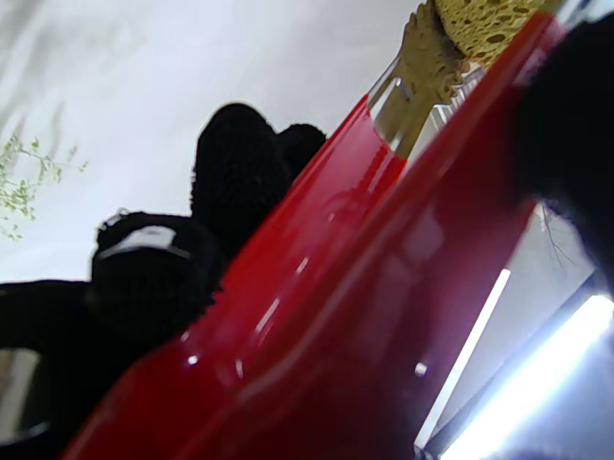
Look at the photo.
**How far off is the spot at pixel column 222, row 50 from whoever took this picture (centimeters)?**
~52.3 cm

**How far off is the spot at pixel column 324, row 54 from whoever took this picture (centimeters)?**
~59.8 cm

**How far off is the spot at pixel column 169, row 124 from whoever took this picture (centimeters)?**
~51.1 cm

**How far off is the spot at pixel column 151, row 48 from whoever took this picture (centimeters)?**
~47.6 cm

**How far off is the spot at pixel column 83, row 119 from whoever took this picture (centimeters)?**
~45.4 cm

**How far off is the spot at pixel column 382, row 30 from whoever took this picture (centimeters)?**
~62.5 cm

